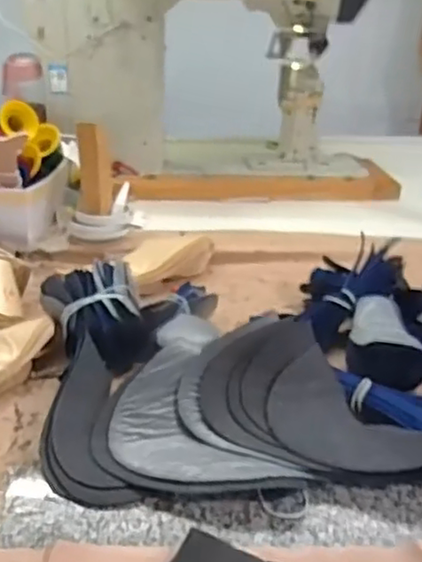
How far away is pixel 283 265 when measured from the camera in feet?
2.954

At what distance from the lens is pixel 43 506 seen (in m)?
0.535

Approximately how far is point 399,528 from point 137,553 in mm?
211

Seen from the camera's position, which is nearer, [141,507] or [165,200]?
[141,507]

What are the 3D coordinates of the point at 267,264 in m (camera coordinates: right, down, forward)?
(0.078, -0.023, 0.902)

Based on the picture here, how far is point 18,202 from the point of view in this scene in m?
0.863

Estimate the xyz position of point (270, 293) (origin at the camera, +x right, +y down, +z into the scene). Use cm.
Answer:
(7.9, 1.7, 85.9)

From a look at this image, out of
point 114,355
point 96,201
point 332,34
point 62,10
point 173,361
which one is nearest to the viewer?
point 173,361

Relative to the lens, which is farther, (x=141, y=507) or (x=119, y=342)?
(x=119, y=342)

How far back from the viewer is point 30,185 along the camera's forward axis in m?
0.885

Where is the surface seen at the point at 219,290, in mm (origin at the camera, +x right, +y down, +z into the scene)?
(11, 12, 868)

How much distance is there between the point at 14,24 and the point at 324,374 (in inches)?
30.08

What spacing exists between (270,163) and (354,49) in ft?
4.246

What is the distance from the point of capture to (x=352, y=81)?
7.543ft

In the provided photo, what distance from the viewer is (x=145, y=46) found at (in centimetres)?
103.5

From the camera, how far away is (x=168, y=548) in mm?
508

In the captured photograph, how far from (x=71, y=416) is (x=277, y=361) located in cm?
20.2

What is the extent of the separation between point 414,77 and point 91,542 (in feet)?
7.079

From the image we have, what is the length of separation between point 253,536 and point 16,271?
44.6 centimetres

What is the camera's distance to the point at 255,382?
0.623 m

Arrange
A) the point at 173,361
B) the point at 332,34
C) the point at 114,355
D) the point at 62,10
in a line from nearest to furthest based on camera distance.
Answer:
1. the point at 173,361
2. the point at 114,355
3. the point at 62,10
4. the point at 332,34

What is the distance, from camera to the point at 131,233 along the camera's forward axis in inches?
37.55

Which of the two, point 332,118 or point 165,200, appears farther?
point 332,118
